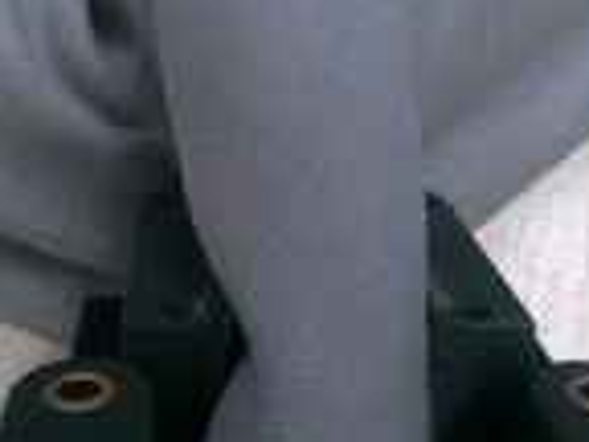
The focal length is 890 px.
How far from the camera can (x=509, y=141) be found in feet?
0.35

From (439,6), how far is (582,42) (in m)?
0.03

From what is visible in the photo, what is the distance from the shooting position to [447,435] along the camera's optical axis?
7.8 centimetres

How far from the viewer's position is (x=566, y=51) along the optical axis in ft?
0.36

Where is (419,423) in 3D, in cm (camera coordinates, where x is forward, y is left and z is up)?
(7.6, -1.0, -1.7)

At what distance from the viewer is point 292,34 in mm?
78

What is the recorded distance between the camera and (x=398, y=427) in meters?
0.07

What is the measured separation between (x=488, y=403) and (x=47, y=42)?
0.06 metres

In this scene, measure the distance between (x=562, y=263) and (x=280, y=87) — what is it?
2.46 inches

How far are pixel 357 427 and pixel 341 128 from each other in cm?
2.5

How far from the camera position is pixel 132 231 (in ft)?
0.32

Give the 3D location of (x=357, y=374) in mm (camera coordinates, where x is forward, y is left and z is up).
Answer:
(74, -5, -12)

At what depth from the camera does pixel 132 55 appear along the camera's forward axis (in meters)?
0.10

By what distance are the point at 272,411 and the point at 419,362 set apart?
0.01 m

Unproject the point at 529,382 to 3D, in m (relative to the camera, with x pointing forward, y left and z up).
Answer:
(0.074, -0.019, -0.013)

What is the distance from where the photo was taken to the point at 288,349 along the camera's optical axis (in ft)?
0.24

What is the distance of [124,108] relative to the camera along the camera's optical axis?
10.1 centimetres

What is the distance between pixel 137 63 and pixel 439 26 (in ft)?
0.11
